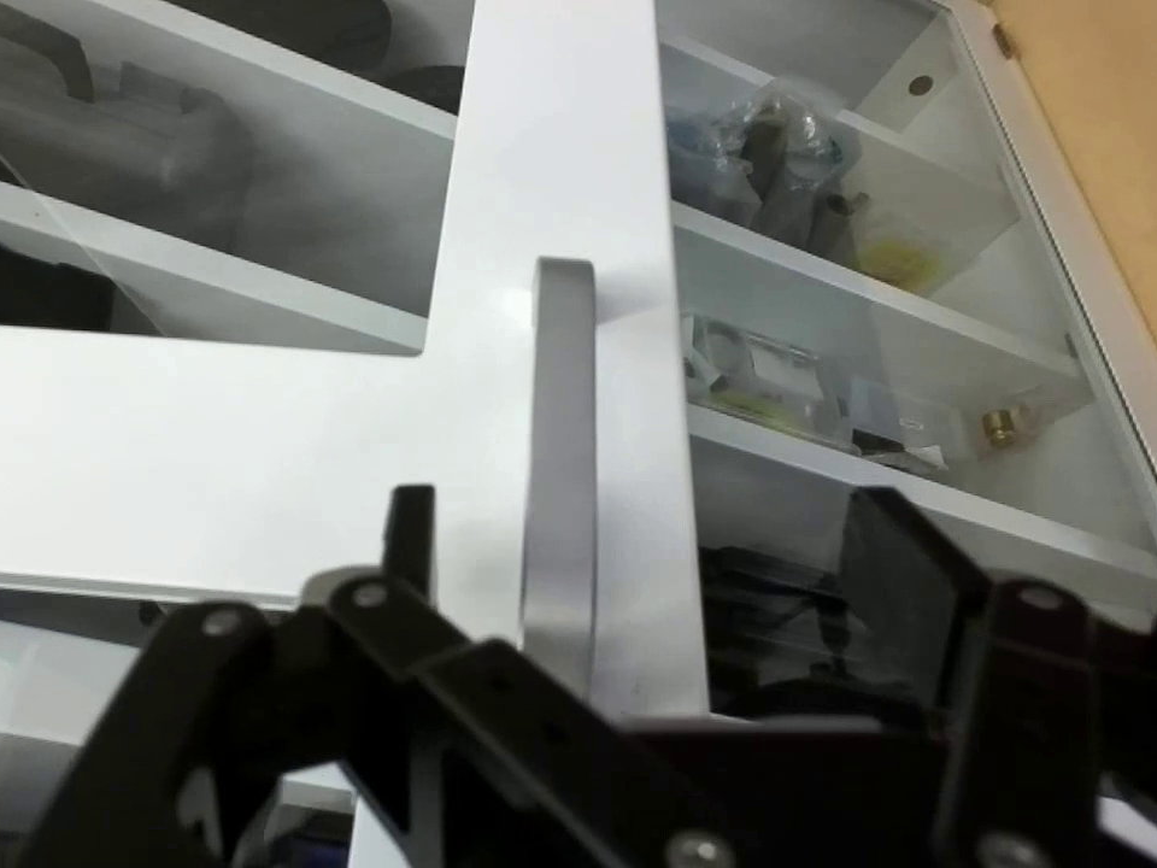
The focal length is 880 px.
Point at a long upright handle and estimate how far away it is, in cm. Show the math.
Position in the image: (564, 470)
Edges: (531, 476), (597, 478)
Apparent size = √((597 − 531)² + (478 − 476)²) = 66 px
Real size ≈ 1.2 cm
Depth = focal length × real size / apparent size = 880 × 1.2 / 66 = 16.0 cm
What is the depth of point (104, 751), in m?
0.088
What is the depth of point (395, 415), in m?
0.202
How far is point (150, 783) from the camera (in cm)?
8.4
